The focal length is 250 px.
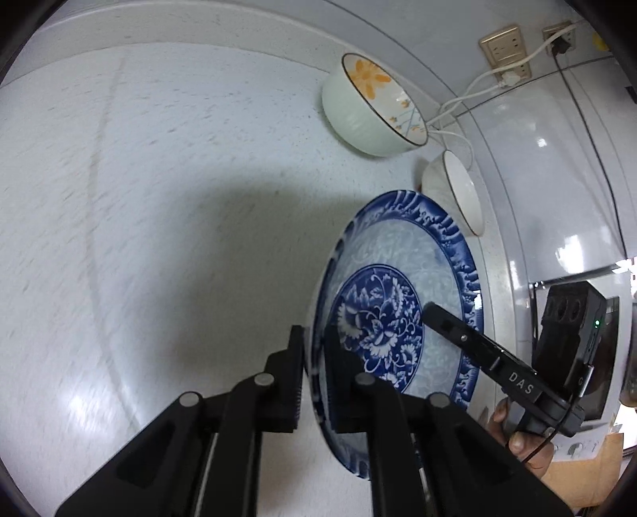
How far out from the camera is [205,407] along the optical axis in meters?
0.066

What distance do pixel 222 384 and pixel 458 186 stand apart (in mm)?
396

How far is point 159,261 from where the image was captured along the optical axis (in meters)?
0.135

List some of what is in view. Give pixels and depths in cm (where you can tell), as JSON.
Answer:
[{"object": "white appliance", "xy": [621, 358]}, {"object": "orange flower", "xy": [368, 76]}, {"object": "counter", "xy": [159, 199], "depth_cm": 13.9}]

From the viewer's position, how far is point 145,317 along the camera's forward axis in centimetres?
12.4

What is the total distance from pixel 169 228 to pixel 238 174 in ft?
0.225

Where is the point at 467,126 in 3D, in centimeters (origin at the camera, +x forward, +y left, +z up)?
(44.4, -37.4, 34.6)

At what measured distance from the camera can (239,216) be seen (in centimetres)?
17.0

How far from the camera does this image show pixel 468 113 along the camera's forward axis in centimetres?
42.7

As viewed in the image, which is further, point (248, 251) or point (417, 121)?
point (417, 121)

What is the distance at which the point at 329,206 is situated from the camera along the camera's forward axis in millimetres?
223

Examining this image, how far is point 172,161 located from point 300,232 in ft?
0.386

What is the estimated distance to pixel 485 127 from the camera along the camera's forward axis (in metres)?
0.408

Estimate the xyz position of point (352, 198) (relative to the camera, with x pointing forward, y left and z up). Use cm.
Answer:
(24.3, -3.7, 7.0)

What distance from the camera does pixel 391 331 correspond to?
0.609 feet

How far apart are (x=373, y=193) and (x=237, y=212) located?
16.3 centimetres

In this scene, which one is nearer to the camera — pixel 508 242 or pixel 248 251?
pixel 248 251

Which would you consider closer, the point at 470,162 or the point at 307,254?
the point at 307,254
